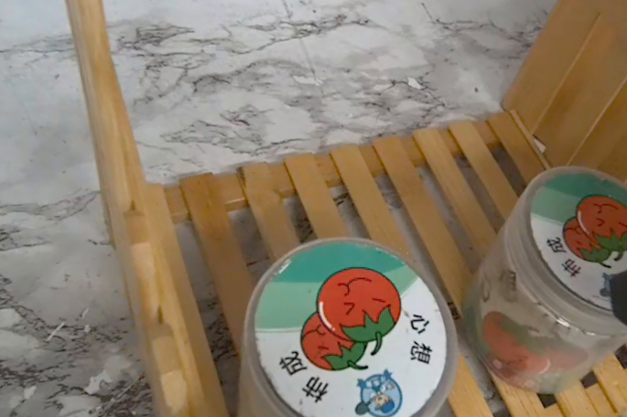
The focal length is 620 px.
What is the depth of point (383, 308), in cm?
24.3
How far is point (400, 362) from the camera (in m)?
0.232
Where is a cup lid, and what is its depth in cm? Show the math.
Position in the image: (353, 337)
Edges: (279, 262), (422, 411)
Apparent size = √((422 − 279)² + (411 − 262)²) = 207 px
Physical size ≈ 7.6 cm
Depth = focal length × physical size ÷ apparent size = 620 × 7.6 ÷ 207 = 22.8 cm
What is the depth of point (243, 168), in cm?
37.0
